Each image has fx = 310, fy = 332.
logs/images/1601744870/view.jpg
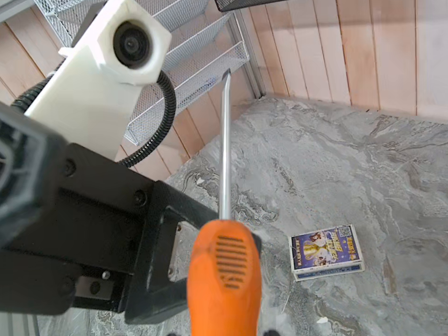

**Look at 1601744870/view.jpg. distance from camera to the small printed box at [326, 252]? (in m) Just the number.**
0.41

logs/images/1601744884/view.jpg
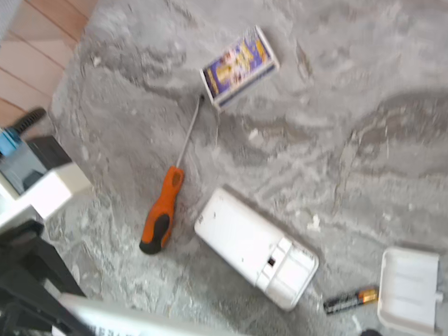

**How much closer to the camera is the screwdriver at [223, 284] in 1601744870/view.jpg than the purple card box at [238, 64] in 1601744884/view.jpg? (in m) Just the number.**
0.29

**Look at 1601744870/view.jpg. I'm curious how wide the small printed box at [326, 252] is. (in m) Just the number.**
0.06

